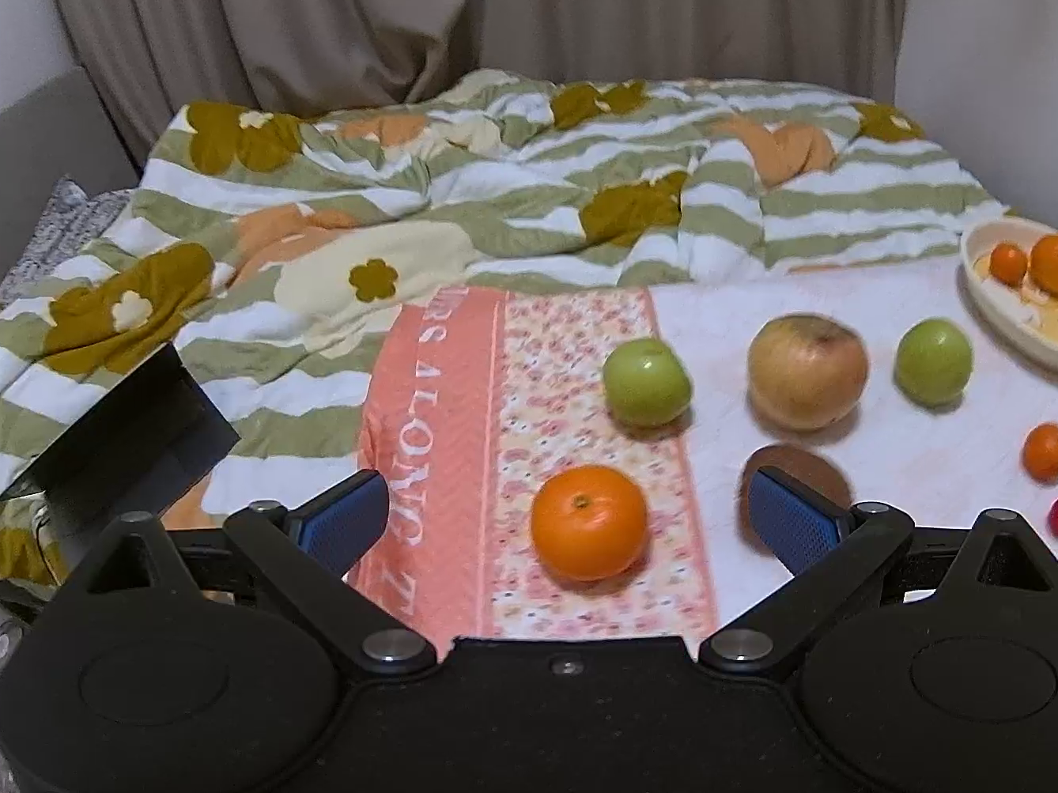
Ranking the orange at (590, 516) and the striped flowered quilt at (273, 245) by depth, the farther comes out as the striped flowered quilt.
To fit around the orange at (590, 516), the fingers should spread 5.5 cm.
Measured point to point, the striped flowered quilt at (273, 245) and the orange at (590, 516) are 76.1 cm apart.
